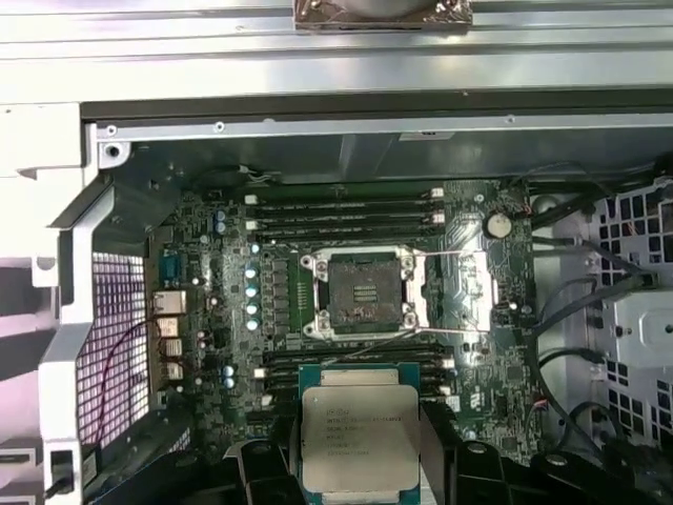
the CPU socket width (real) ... 87 millimeters
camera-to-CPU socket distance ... 341 millimeters
